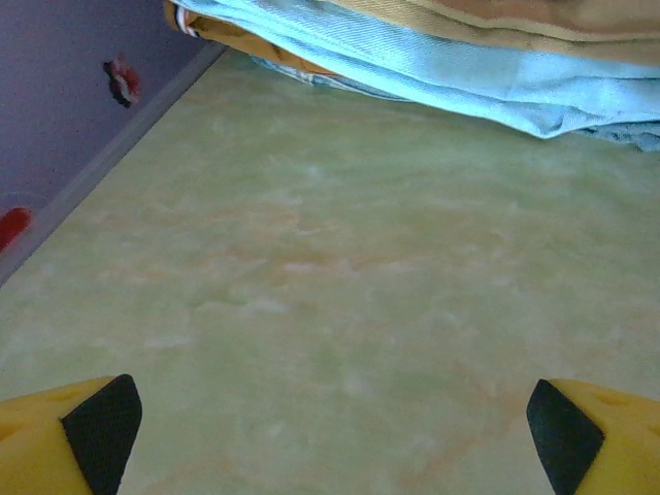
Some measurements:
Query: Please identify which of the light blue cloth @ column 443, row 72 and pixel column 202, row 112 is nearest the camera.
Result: the light blue cloth @ column 443, row 72
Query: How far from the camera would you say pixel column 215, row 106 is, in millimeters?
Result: 303 millimeters
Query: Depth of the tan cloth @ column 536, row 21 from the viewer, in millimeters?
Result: 190 millimeters
